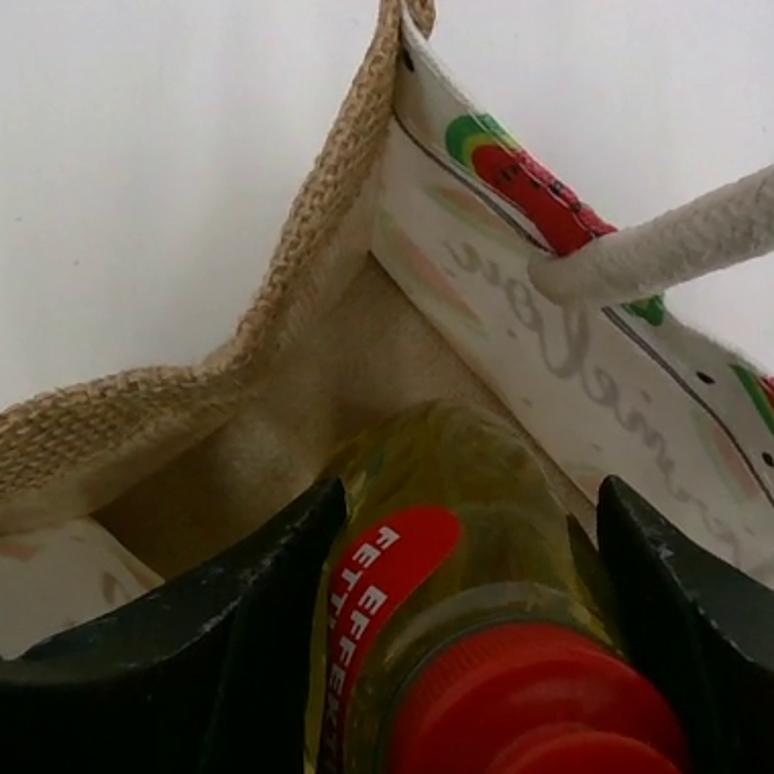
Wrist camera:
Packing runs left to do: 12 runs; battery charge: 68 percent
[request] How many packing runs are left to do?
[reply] There are 12 runs left to do.
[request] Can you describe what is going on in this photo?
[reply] A gripper with two black fingers is holding a see-through bottle at the opening of a fabric bag. The bag has a woven edge, a printed fruit pattern and a rope handle. It all sits against a plain pale surface.
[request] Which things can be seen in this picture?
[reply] A fabric bag with a rope handle, a capped bottle and two black gripper fingers are in view.
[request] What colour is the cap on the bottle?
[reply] The bottle's cap is red.
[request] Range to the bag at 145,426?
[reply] 135mm
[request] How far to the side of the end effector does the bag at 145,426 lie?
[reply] 55mm to the left
